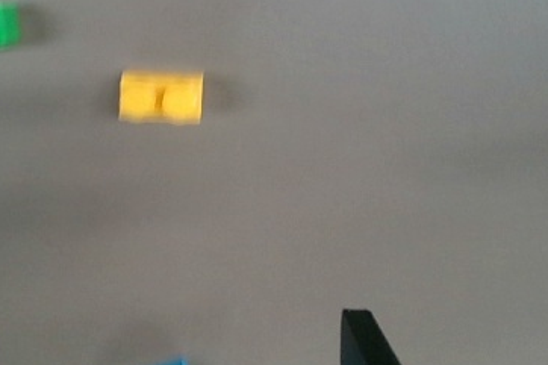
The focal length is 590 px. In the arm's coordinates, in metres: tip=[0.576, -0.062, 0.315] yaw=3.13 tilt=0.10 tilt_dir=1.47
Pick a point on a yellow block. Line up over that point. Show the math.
Yellow block: pixel (167, 97)
Going straight down, the gripper lands at: (197, 112)
Gap right in the picture ≈ -0.022 m
Gap up in the picture ≈ 0.012 m
Picture right, in the arm's axes = (cos(yaw), sin(yaw)) = (cos(3.13), sin(3.13)) = (-1.000, 0.012)
Picture up, in the arm's axes = (-sin(yaw), cos(yaw)) = (-0.012, -1.000)
Move = gap right · picture right + gap up · picture up = -0.022 · (-1.000, 0.012) + 0.012 · (-0.012, -1.000) = (0.022, -0.012) m
Goal = tip + move = (0.576, -0.062) + (0.022, -0.012) = (0.598, -0.074) m
Distance to move = √(0.022² + (-0.012)²) = 0.025 m
Lined up before the move (within 0.02 m)? 0.025 ≥ 0.02, so no
